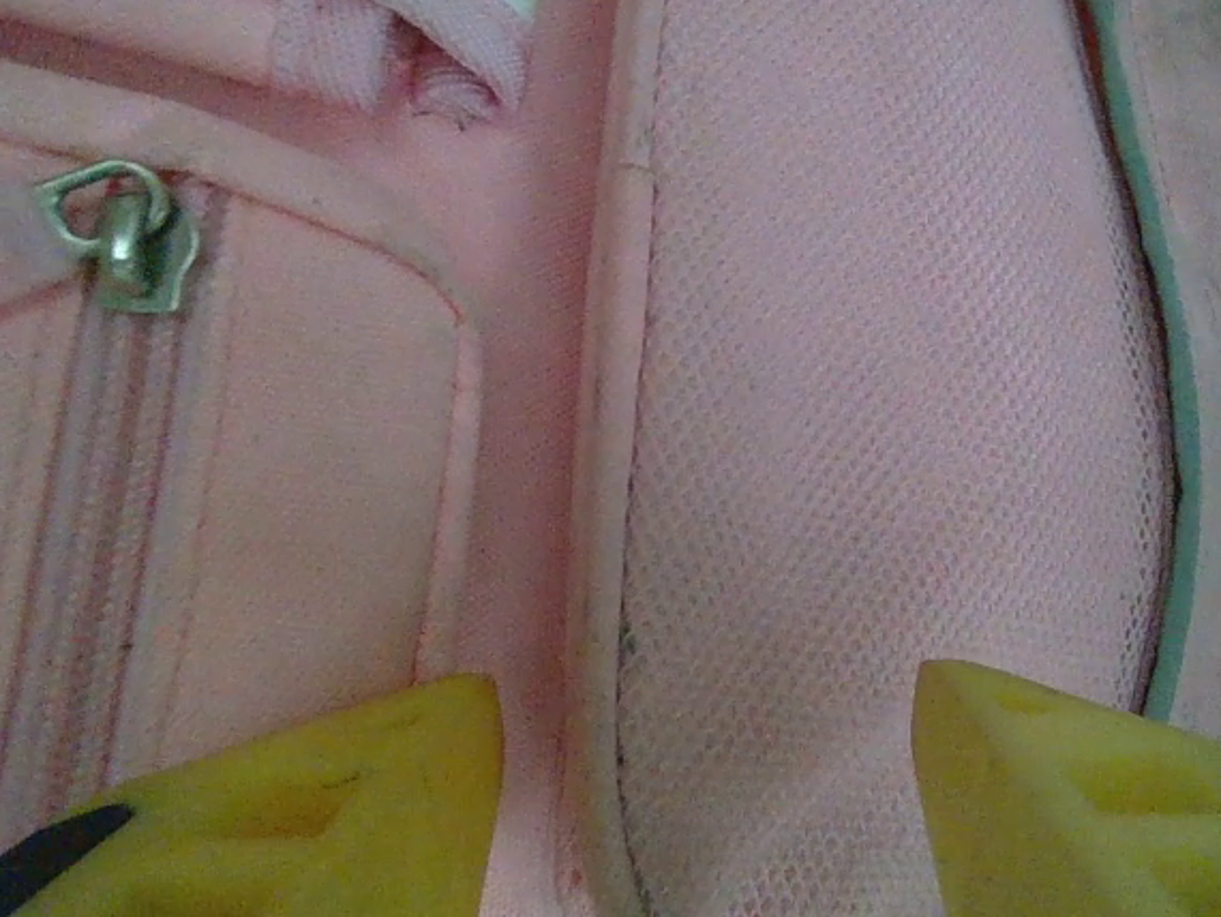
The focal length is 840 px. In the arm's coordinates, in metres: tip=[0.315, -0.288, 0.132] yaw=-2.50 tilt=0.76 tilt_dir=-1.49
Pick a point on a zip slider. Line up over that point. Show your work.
Zip slider: at (144, 243)
Where the gripper would land: (683, 700)
Gap right in the image ≈ -0.059 m
Gap up in the image ≈ 0.049 m
Image right, in the arm's axes = (cos(yaw), sin(yaw)) = (cos(-2.50), sin(-2.50)) = (-0.801, -0.598)
Image up, in the arm's axes = (-sin(yaw), cos(yaw)) = (0.598, -0.801)
Move = gap right · image right + gap up · image up = -0.059 · (-0.801, -0.598) + 0.049 · (0.598, -0.801) = (0.077, -0.004) m
Target = tip + move = (0.315, -0.288) + (0.077, -0.004) = (0.392, -0.292) m
Length of the move = √(0.077² + (-0.004)²) = 0.077 m
Lined up before moving (within 0.02 m)? 0.077 ≥ 0.02, so no
